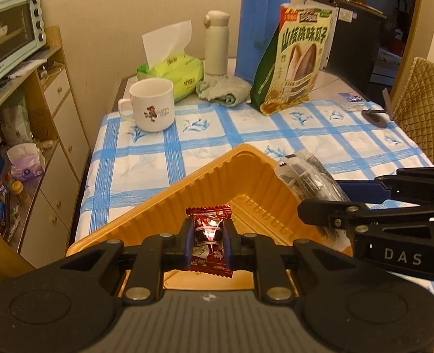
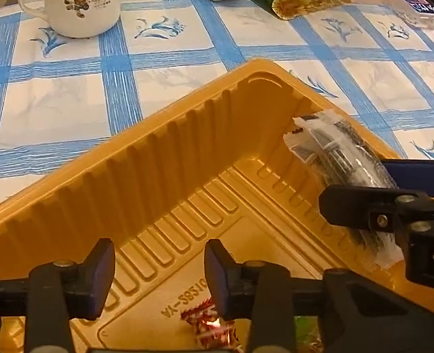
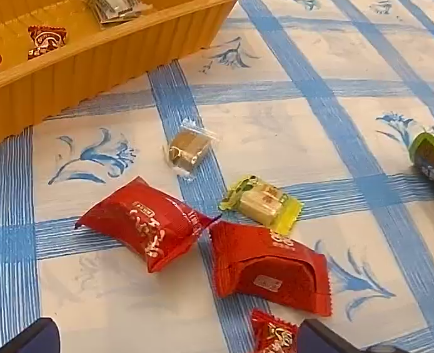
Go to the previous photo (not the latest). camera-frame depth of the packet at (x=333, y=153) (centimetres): 17.8
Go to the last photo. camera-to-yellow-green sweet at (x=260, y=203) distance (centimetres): 27.0
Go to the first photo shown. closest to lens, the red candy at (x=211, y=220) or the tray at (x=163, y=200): red candy
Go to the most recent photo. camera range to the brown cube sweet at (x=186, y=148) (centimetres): 29.5
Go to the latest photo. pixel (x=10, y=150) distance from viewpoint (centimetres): 29.0
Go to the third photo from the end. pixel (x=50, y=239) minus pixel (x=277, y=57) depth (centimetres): 35.2
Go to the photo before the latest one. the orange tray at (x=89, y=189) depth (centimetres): 19.2
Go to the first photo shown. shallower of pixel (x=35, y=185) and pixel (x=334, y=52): pixel (x=35, y=185)
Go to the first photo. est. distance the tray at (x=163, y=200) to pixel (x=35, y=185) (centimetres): 75.5
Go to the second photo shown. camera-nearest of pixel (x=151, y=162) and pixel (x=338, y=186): pixel (x=338, y=186)
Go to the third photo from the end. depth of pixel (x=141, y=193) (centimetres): 34.6
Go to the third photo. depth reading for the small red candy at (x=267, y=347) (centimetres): 20.2
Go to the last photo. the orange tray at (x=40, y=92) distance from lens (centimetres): 28.3
